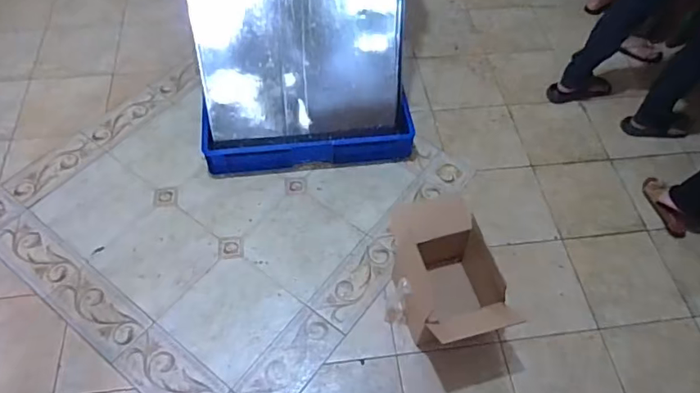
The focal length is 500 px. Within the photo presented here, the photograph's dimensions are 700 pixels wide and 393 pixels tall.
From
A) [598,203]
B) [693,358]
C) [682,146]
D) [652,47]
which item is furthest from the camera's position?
[652,47]

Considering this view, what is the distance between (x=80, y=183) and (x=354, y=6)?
3.468 feet

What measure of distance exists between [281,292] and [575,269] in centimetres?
91.4

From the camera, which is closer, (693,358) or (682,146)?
(693,358)

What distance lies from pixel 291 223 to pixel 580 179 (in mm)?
1003

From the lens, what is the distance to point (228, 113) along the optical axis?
1609mm

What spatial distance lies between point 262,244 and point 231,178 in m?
0.271

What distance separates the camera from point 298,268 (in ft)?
5.030

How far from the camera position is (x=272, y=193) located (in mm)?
1674

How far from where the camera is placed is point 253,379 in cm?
133.8

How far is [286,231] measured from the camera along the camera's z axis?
160.4 cm

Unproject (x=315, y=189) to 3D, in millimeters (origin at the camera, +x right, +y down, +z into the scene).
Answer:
(-116, -23, 1688)

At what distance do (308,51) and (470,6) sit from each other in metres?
1.057

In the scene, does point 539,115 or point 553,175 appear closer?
point 553,175

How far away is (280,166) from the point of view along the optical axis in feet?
5.593

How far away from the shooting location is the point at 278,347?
4.542 feet

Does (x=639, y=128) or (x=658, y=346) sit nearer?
(x=658, y=346)

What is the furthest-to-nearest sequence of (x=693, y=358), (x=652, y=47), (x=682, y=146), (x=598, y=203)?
(x=652, y=47), (x=682, y=146), (x=598, y=203), (x=693, y=358)

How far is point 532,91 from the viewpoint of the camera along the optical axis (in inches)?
78.62

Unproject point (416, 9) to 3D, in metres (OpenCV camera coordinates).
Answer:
(0.296, -0.834, 2.229)

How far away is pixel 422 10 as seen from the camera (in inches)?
87.31

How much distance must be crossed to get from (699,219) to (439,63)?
1.080 meters

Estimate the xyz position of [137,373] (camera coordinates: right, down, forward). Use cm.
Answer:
(-56.2, 47.0, 133.5)
